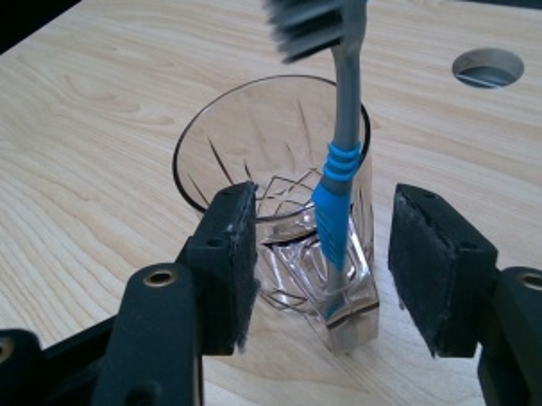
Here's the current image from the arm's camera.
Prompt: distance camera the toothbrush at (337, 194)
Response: about 3.5 inches

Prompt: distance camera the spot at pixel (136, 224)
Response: about 11.0 inches

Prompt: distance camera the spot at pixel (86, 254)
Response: about 10.8 inches

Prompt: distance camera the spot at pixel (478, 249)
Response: about 2.8 inches

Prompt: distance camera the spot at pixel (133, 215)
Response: about 11.2 inches

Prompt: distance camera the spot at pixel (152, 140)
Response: about 13.1 inches

